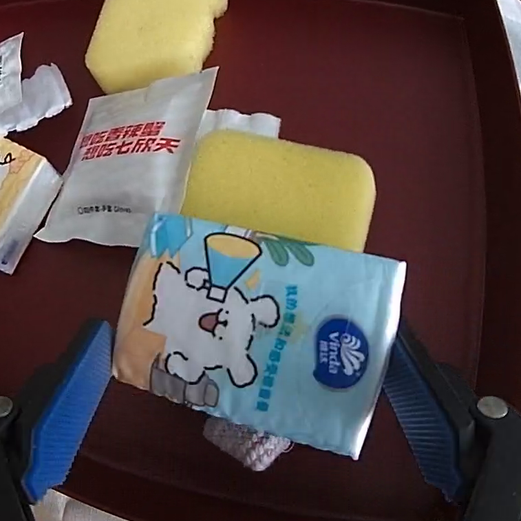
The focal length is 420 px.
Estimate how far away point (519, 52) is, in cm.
18.8
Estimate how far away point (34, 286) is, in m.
0.168
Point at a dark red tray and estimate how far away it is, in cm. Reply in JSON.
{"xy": [377, 53], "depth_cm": 19.2}
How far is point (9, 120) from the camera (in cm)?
19.2
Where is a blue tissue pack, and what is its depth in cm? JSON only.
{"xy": [266, 332], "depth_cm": 10.4}
